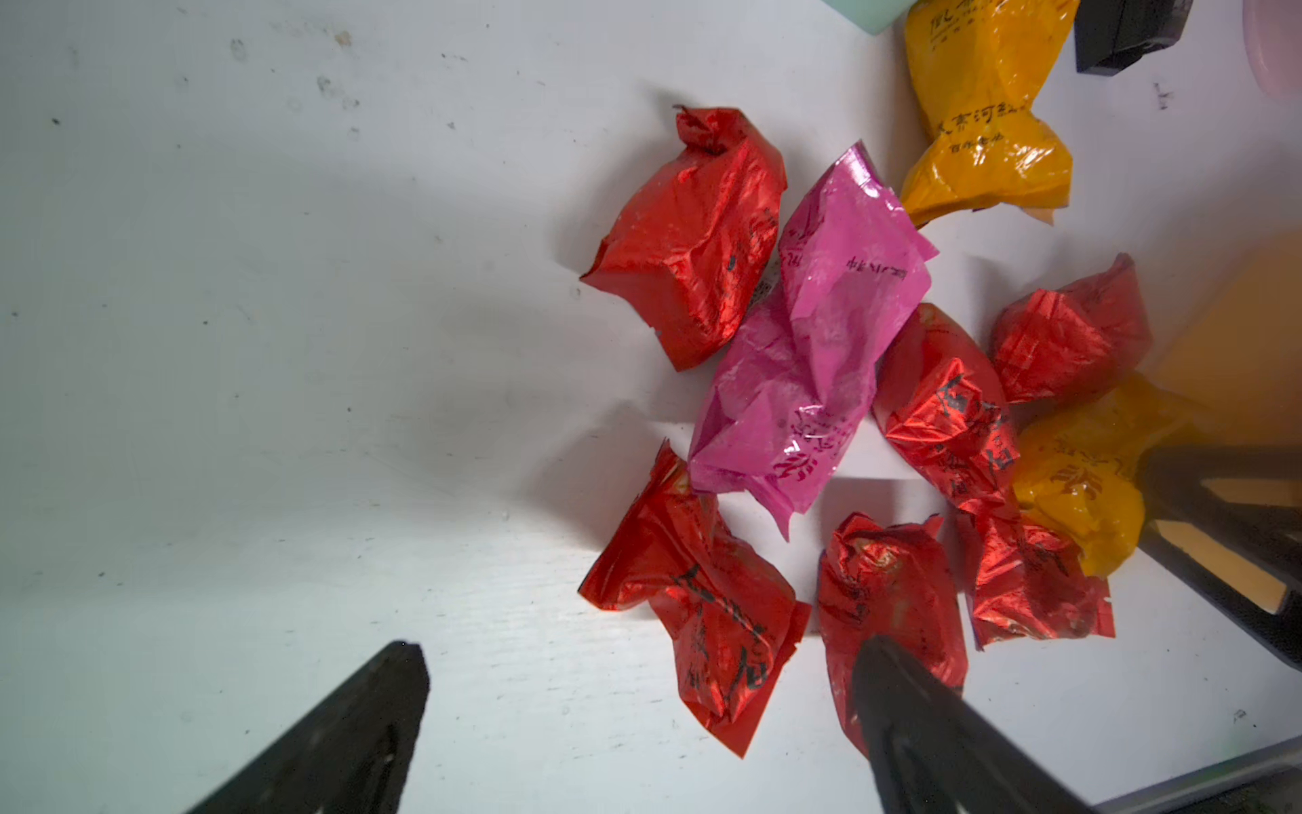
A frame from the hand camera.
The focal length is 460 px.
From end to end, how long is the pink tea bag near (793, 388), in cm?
The maximum extent of the pink tea bag near (793, 388) is roughly 11.4 centimetres.

